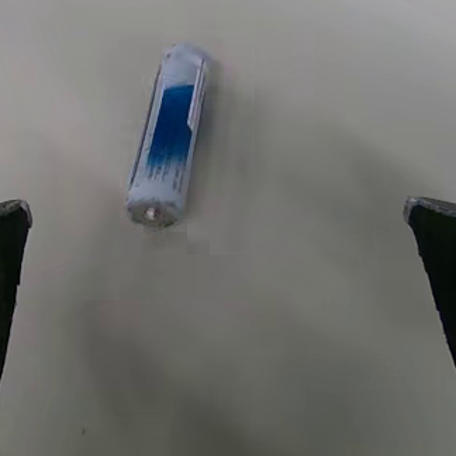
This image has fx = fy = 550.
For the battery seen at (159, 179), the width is 0.012 m.
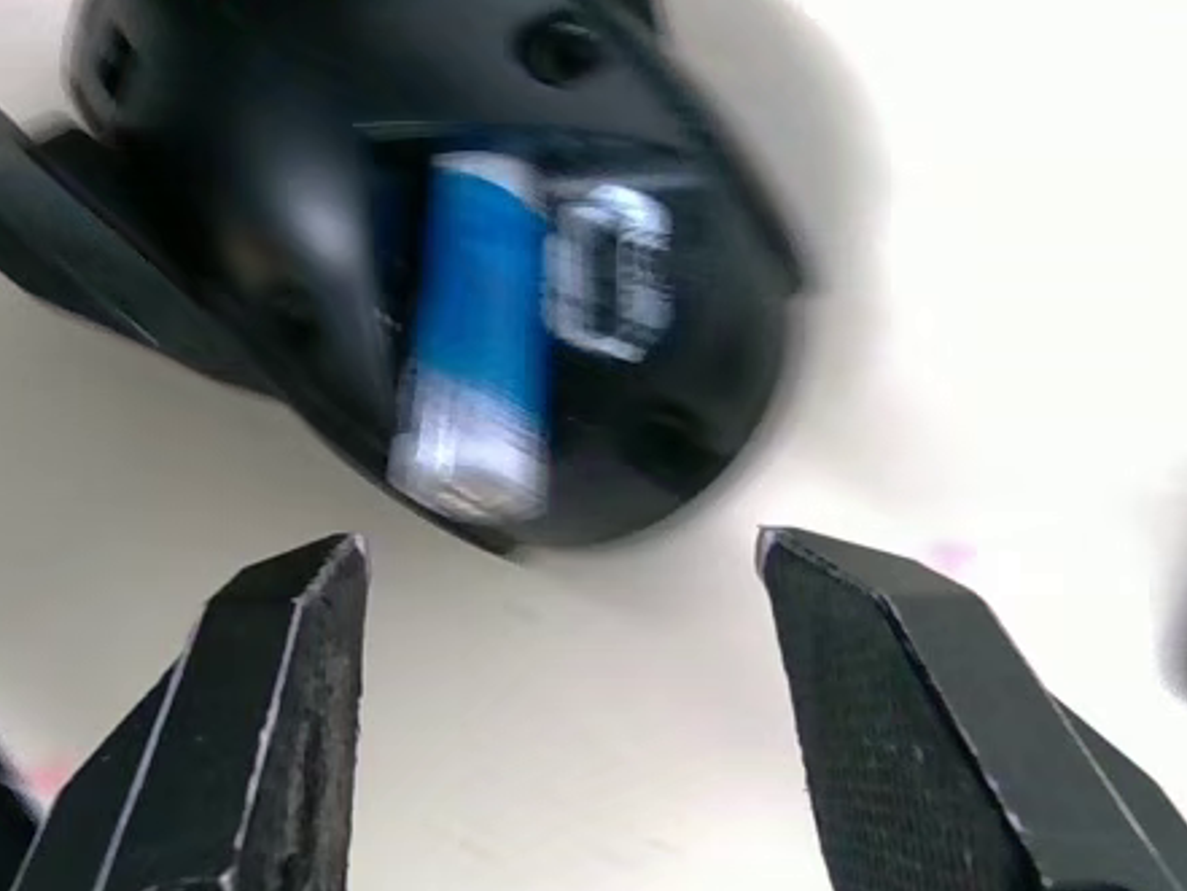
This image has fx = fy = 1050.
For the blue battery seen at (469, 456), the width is 0.015 m.
